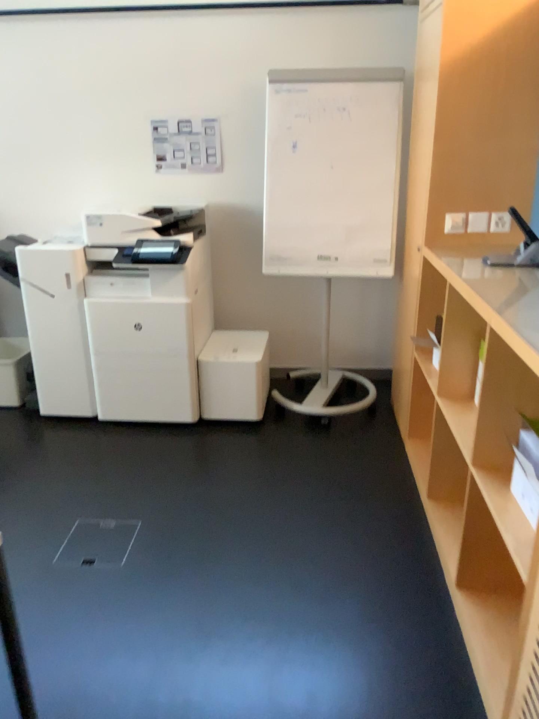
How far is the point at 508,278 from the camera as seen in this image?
2188 mm

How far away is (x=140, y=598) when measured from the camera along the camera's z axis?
2145 mm

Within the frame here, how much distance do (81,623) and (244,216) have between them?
2472 mm

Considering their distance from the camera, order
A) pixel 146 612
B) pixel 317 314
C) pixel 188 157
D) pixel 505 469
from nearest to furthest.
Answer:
pixel 505 469, pixel 146 612, pixel 188 157, pixel 317 314

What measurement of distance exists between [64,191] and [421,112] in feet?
7.10

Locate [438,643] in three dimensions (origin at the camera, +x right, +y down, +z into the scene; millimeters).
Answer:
(557, 957, 1952)

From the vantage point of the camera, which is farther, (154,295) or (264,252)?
(264,252)

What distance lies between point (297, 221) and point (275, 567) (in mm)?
1805

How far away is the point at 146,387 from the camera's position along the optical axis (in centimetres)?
327

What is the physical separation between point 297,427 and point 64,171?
82.8 inches

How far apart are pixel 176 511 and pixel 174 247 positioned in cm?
133

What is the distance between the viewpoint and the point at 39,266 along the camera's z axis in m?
3.15

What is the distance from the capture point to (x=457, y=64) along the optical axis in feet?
7.94

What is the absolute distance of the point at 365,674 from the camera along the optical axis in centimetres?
184

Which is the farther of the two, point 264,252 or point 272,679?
point 264,252

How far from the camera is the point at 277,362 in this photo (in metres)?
4.00

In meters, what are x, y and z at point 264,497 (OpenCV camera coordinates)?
(-0.02, 0.67, 2.75)

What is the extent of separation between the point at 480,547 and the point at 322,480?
0.96 metres

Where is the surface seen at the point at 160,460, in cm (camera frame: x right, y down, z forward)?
(-56, 56, 307)

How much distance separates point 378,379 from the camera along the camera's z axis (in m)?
3.95

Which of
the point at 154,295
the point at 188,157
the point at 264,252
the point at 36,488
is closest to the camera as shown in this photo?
the point at 36,488

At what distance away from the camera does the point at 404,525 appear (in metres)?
2.54

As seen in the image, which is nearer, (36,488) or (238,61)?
(36,488)
